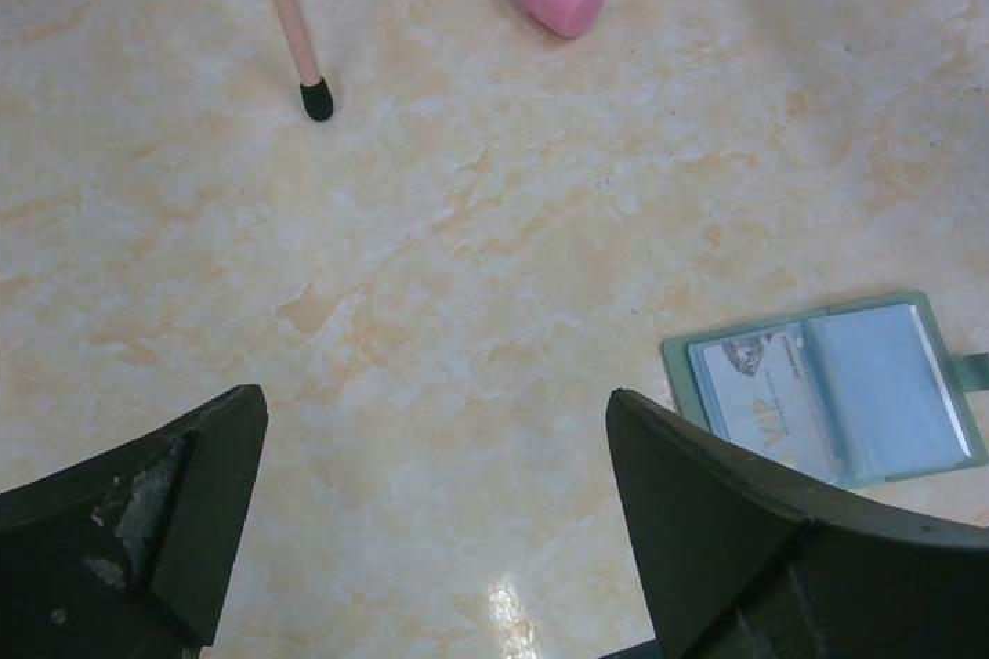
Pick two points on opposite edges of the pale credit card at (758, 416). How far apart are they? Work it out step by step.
True size ≈ 5.4 cm
Opposite edges: (725, 427), (813, 400)
Size in the image = √((813 - 725)² + (427 - 400)²) = 92 px
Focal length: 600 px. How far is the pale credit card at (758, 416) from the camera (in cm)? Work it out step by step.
Depth = focal length · true size / size in the image = 600 · 5.4 / 92 = 35.2 cm
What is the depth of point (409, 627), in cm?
33.4
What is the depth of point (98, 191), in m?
0.408
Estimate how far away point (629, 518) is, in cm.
13.2
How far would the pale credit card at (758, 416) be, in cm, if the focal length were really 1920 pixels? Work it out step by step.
Depth = focal length · true size / size in the image = 1920 · 5.4 / 92 = 112.7 cm
